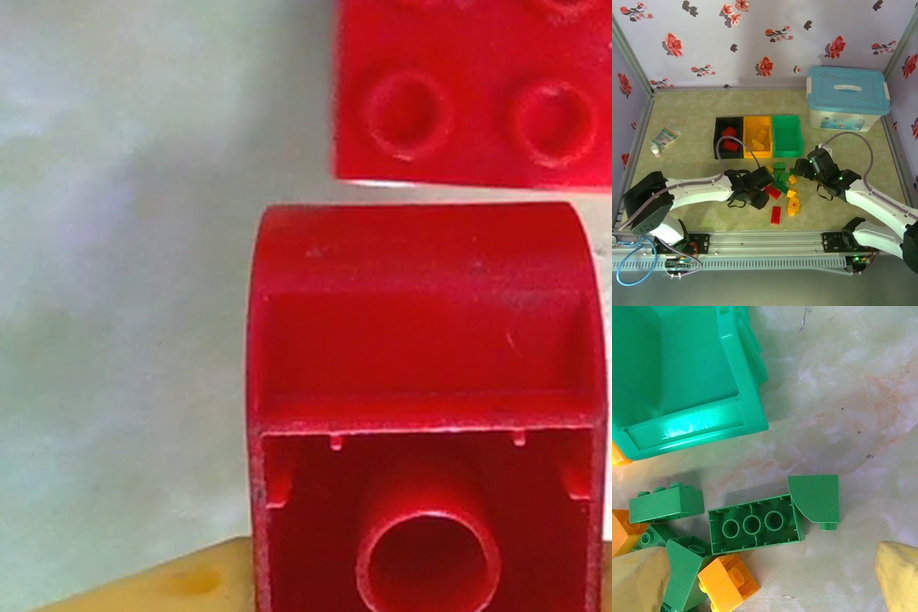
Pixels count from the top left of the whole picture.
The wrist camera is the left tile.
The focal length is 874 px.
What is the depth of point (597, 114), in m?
0.094
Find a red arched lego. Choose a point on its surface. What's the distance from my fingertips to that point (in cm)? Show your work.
Where the fingertips would meet: at (428, 531), depth ≈ 9.5 cm
Red arched lego: at (424, 371), depth ≈ 7.7 cm
Ahead = object depth − fingertip depth = 7.7 − 9.5 = -1.8 cm
Right of the fingertips ≈ -0.1 cm
Down from the fingertips ≈ -2.0 cm
Straight-line distance = √(ahead² + right² + down²) = √((-1.8)² + (-0.1)² + (-2.0)²) = 2.7 cm
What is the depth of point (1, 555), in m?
0.117
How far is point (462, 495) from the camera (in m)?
0.079
